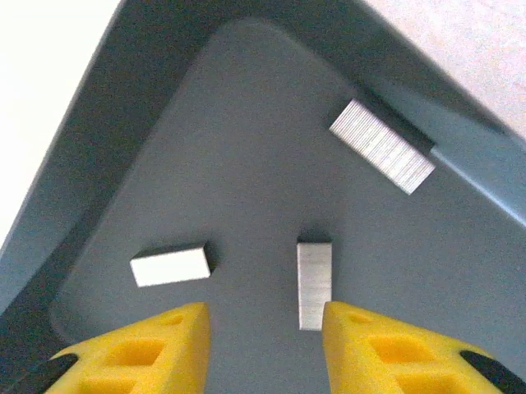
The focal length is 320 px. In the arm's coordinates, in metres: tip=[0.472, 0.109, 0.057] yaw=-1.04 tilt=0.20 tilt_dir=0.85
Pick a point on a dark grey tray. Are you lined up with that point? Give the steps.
Dark grey tray: pixel (99, 164)
Where the gripper would land: (269, 259)
Error right in the image: about -0.055 m
Error up in the image: about 0.042 m
Image right, in the arm's axes = (cos(yaw), sin(yaw)) = (cos(-1.04), sin(-1.04)) = (0.506, -0.862)
Image up, in the arm's axes = (-sin(yaw), cos(yaw)) = (0.862, 0.506)
Move = error right * image right + error up * image up = -0.055 * (0.506, -0.862) + 0.042 * (0.862, 0.506) = (0.008, 0.069) m
Goal = tip + move = (0.472, 0.109) + (0.008, 0.069) = (0.480, 0.178) m
Length of the move = sqrt(0.008^2 + 0.069^2) = 0.069 m
Lined up (within 0.02 m)? 0.069 >= 0.02, so no
